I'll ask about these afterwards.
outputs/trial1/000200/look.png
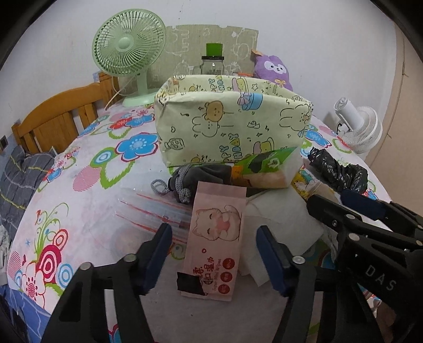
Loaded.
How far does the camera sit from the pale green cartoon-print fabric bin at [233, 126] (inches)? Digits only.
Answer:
7.0
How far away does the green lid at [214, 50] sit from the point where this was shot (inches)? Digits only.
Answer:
14.6
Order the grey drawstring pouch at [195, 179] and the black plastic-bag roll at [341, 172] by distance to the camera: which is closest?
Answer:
grey drawstring pouch
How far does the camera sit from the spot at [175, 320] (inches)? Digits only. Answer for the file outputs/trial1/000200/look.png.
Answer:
3.5
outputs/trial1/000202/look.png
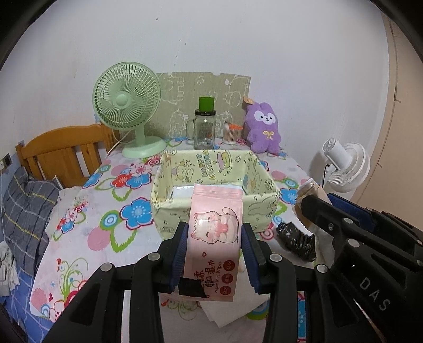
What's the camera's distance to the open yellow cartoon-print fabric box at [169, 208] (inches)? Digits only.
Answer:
8.3
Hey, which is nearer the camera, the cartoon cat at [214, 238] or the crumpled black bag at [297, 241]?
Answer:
cartoon cat
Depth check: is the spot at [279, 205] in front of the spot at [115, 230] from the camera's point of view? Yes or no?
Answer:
no
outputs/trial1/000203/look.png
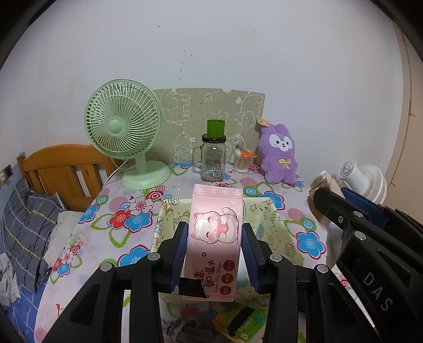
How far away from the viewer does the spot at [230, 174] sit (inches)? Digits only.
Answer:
22.0
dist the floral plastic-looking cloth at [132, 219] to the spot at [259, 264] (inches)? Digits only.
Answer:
14.4
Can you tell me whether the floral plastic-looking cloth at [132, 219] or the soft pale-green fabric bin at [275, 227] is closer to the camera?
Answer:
soft pale-green fabric bin
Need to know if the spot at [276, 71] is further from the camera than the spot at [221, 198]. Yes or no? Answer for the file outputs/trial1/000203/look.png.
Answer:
yes
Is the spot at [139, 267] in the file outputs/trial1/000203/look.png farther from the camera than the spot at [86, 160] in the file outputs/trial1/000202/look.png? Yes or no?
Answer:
no
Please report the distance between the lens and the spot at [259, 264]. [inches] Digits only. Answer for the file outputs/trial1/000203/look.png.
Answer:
2.8
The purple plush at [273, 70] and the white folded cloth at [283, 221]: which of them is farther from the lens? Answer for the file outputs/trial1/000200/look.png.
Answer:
purple plush
